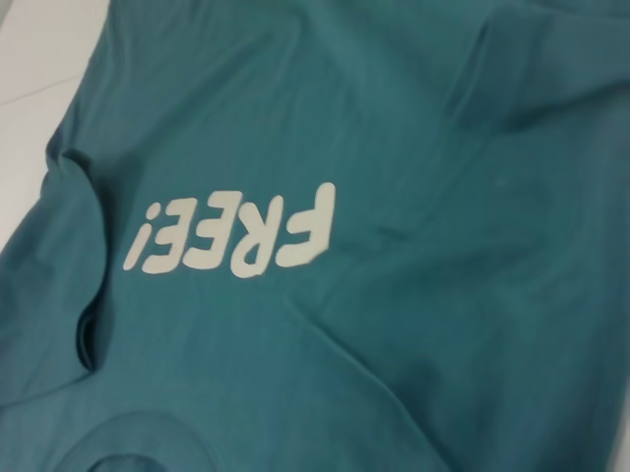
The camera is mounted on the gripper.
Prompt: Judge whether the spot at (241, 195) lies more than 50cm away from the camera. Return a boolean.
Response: false

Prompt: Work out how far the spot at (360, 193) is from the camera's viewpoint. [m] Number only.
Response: 0.314

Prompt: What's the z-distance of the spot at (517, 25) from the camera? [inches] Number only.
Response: 11.1

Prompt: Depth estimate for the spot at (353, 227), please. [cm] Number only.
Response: 30.7

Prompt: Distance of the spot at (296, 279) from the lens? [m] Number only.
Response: 0.316

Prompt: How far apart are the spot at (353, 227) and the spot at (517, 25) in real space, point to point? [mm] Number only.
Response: 123

